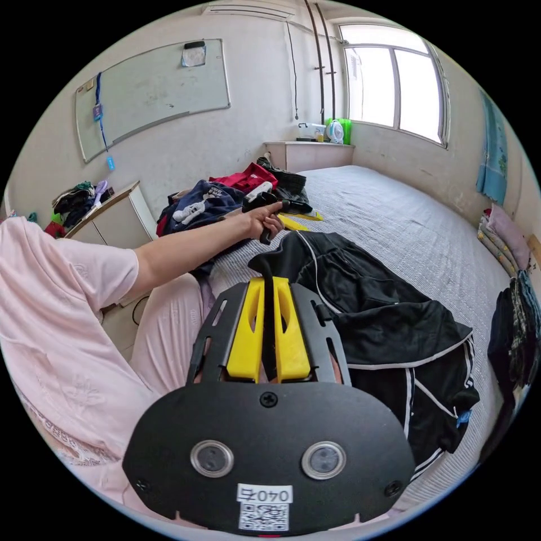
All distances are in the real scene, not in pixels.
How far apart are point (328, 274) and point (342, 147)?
1967 millimetres

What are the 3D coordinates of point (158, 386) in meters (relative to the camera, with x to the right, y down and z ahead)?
(-0.251, 0.244, 0.248)

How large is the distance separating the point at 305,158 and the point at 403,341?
5.509 feet

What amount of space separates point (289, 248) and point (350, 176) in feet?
4.066

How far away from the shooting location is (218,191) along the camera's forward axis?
0.593 metres

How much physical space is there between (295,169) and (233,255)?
4.388 feet

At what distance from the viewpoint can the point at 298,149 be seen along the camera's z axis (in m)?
1.203

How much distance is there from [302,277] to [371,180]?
1385 mm

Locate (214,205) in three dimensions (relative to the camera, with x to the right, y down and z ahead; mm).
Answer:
(-215, -271, 552)

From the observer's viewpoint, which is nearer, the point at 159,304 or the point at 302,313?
the point at 302,313

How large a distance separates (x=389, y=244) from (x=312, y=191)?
558 mm

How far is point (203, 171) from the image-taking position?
1.177 metres

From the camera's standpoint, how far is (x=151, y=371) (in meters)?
0.253

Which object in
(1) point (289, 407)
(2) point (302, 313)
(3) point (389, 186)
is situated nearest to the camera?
(1) point (289, 407)

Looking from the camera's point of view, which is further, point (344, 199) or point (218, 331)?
point (344, 199)

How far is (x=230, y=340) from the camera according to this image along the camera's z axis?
0.070m

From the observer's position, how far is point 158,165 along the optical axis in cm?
91.6

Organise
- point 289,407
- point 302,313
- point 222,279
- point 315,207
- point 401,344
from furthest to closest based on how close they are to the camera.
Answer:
point 315,207, point 222,279, point 401,344, point 302,313, point 289,407

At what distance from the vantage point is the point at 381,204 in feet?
2.466

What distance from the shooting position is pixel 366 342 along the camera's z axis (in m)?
0.258

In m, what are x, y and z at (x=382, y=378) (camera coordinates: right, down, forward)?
(0.206, 0.188, 0.211)

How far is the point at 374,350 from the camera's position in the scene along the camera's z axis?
0.245 meters

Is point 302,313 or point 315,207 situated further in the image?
point 315,207
